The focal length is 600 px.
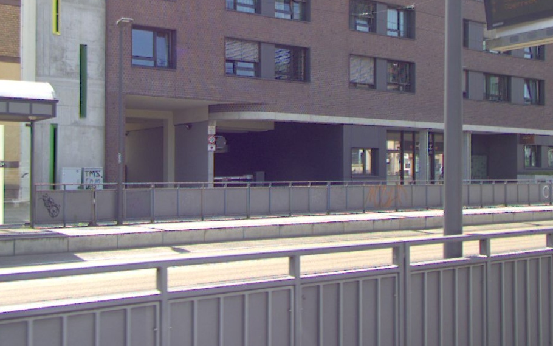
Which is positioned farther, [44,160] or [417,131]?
[417,131]

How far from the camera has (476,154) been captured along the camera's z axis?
42.3 meters

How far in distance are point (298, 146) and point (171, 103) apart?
8070mm

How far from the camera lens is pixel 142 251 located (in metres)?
11.3

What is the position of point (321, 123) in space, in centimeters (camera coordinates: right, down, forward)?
(234, -256, 3251)

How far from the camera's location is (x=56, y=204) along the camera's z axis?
43.1 feet

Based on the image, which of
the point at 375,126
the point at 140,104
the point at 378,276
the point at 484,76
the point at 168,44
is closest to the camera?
the point at 378,276

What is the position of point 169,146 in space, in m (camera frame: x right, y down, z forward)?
(-5.81, -1.41, 32.06)

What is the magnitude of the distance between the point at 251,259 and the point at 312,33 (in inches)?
848

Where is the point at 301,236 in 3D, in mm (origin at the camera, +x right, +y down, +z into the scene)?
(534, 1371, 13630)

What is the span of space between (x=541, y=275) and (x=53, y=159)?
2629 cm

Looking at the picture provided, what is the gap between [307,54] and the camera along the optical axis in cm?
2987

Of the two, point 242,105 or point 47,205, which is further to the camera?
point 242,105

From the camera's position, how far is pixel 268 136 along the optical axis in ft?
120

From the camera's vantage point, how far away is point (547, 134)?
140ft

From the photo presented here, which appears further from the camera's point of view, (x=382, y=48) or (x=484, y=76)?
(x=484, y=76)

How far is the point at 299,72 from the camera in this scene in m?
30.2

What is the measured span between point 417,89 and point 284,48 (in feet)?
31.0

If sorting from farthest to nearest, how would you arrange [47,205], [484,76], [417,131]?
[484,76] > [417,131] > [47,205]

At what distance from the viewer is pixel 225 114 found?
2828 centimetres

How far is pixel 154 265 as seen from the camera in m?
9.65

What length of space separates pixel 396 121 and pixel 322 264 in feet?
81.6

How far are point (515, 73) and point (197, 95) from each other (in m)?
23.5
